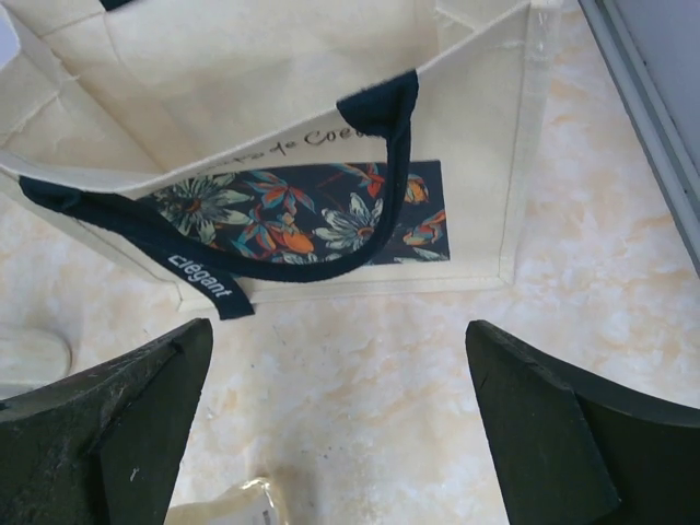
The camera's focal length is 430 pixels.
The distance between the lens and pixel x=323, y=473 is 37.2 cm.
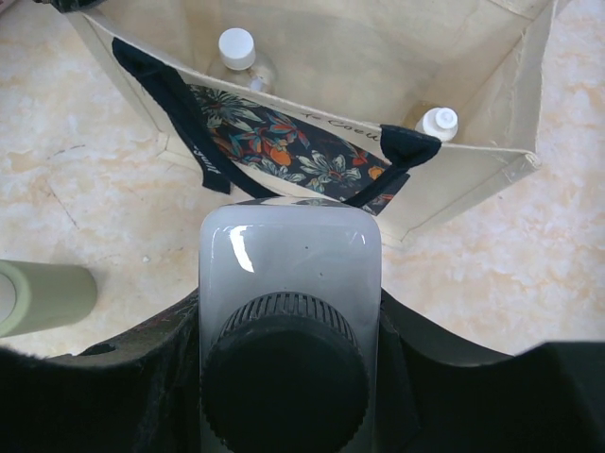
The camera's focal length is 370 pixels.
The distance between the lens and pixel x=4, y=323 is 31.2 cm.
